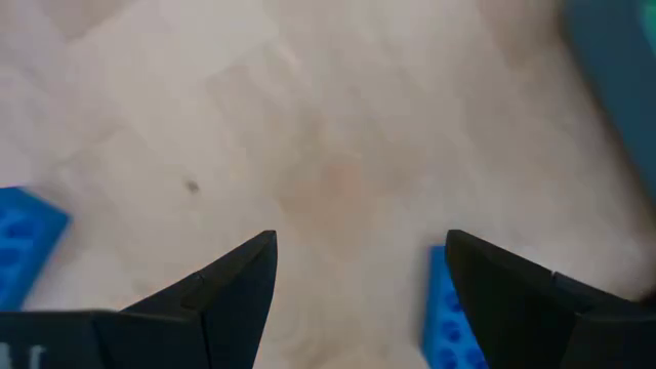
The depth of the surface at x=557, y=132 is 17.6 cm.
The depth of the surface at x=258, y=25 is 16.6 cm.
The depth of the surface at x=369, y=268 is 18.0 cm.
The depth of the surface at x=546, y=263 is 18.3 cm.
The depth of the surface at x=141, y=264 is 17.6 cm.
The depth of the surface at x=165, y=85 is 16.7 cm.
